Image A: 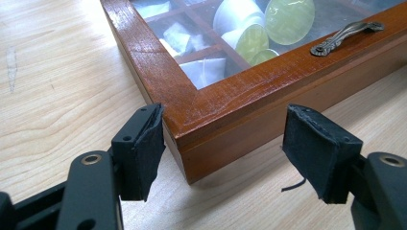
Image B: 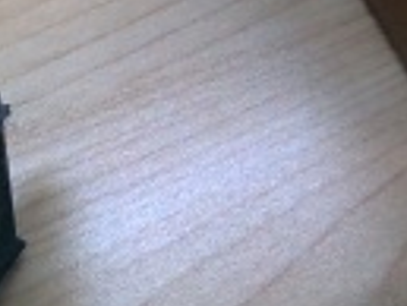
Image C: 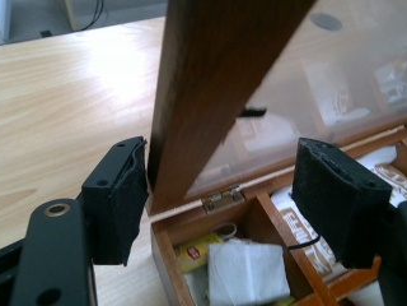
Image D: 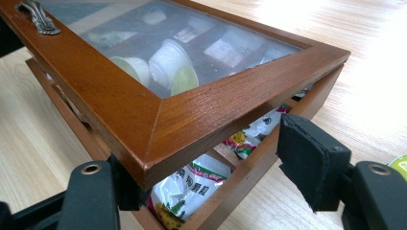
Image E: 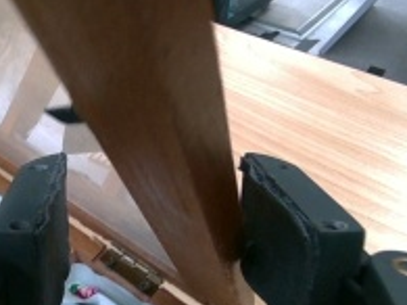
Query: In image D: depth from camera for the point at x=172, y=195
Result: 13.4 cm, roughly.
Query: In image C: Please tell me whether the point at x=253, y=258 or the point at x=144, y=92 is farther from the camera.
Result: The point at x=144, y=92 lies farther out.
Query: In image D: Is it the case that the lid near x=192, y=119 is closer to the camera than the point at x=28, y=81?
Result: Yes.
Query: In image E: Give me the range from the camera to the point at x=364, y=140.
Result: I'd estimate 30.7 cm.
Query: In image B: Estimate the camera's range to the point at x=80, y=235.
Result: 10.2 cm or so.
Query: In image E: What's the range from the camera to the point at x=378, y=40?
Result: That's 179.1 cm.
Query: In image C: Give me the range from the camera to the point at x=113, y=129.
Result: It's roughly 24.2 cm from the lens.
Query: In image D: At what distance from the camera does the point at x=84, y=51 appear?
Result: About 11.6 cm.
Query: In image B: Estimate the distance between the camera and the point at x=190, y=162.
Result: Approximately 10.5 cm.
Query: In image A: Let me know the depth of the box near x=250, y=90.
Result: 10.1 cm.
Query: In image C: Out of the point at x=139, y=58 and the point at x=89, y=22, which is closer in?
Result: The nearer one is the point at x=139, y=58.
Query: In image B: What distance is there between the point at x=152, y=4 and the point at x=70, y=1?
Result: Somewhere around 1.4 cm.
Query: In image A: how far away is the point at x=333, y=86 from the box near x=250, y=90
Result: ~8.8 cm
